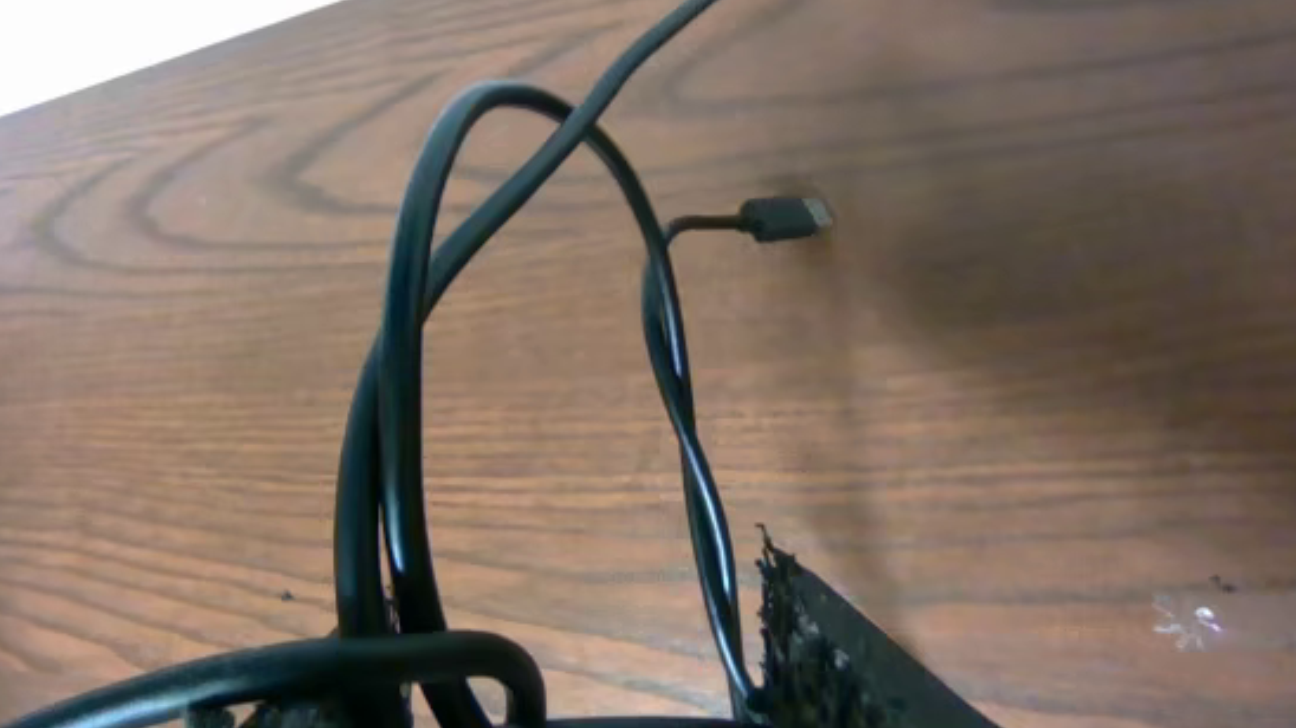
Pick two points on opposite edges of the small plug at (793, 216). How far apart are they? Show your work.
Actual span ≈ 3.0 cm
Opposite edges: (744, 222), (828, 212)
Span in pixels = √((828 − 744)² + (222 − 212)²) = 85 px
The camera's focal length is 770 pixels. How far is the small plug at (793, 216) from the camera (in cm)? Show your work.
Distance from the camera = focal length × actual span / span in pixels = 770 × 3.0 / 85 = 27.2 cm
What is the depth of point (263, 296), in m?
0.377
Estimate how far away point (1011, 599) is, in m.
0.226
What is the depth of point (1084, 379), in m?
0.233
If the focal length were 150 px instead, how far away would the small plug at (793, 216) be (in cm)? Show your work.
Distance from the camera = focal length × actual span / span in pixels = 150 × 3.0 / 85 = 5.3 cm
